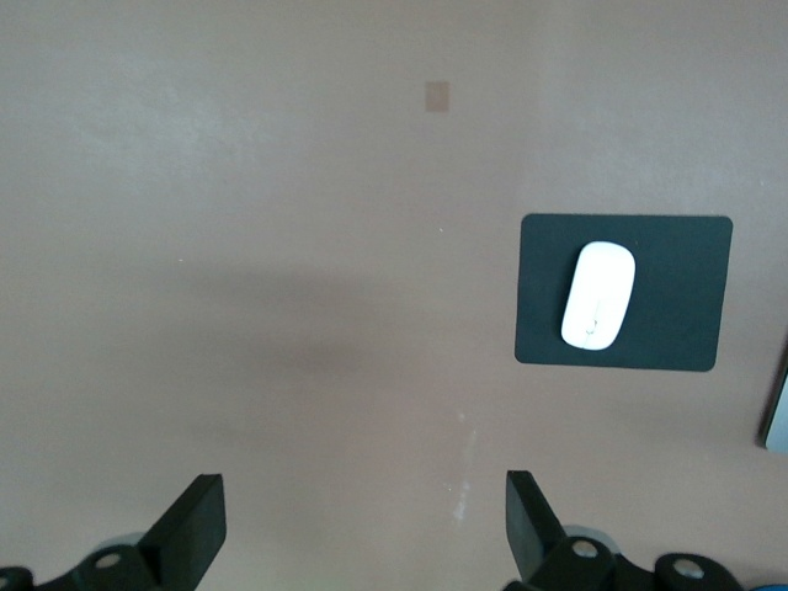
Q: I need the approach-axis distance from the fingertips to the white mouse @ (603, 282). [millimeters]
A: 323 mm more.
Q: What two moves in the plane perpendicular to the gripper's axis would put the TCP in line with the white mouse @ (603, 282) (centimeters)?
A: Aligning the claw with the white mouse @ (603, 282) in the end effector's frame takes 21.8 cm to the right and 5.3 cm up.
